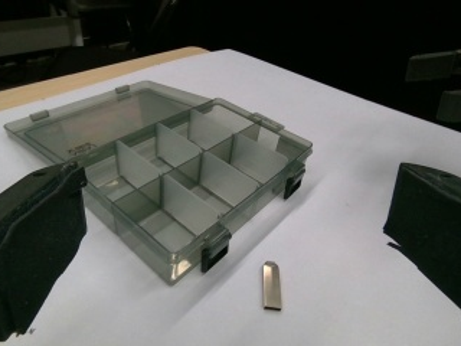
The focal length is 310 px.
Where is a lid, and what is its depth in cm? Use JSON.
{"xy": [68, 130], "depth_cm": 34.9}
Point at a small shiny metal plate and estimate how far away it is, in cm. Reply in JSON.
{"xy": [272, 291], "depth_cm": 22.6}
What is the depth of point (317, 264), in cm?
25.2
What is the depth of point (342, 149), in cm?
39.7
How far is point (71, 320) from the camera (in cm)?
19.7
